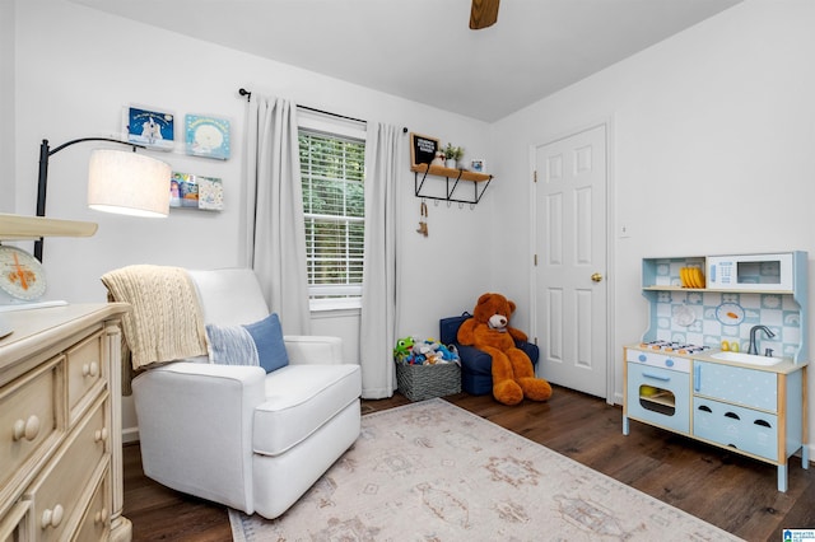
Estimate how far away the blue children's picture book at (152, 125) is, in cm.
225.2
